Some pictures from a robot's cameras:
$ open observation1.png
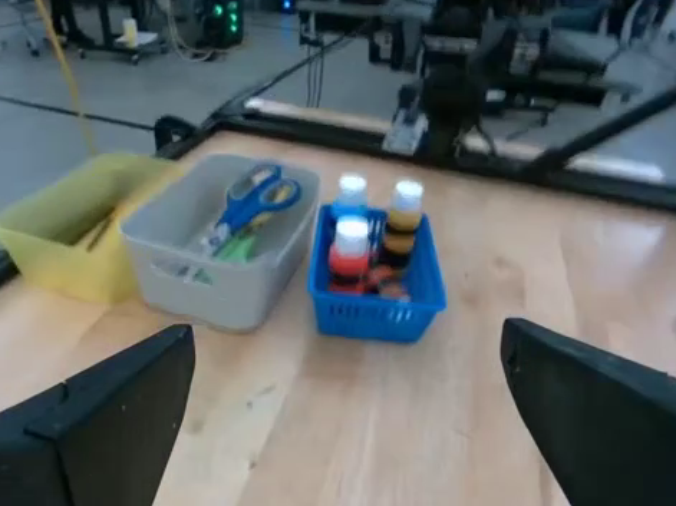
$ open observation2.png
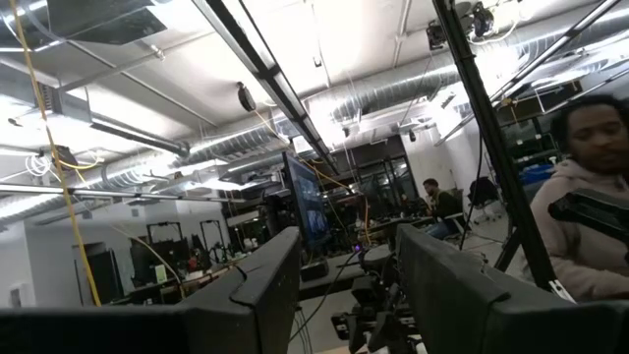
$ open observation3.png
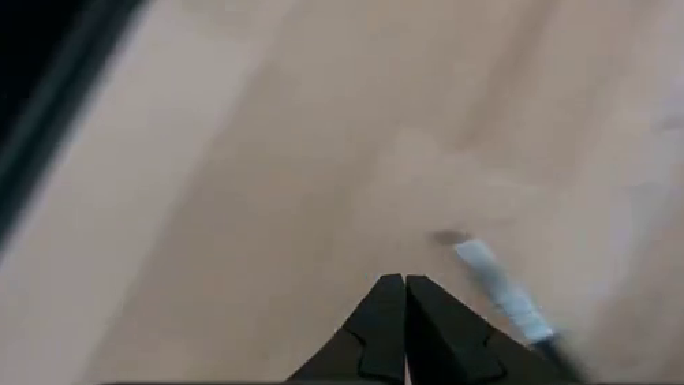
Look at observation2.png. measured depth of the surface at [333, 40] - 287.6 centimetres
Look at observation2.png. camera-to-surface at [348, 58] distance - 320.8 centimetres
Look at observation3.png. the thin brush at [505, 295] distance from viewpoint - 10.9 centimetres
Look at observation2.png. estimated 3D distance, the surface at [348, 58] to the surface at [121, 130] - 239.4 centimetres
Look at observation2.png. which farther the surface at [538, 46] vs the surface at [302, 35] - the surface at [538, 46]
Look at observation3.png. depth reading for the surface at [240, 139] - 13.0 centimetres
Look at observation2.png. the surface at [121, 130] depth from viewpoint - 316.8 centimetres
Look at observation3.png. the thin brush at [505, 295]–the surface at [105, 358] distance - 11.3 centimetres
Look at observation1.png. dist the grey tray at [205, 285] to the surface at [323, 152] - 42.5 centimetres
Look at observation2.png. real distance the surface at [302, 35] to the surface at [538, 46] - 263.2 centimetres
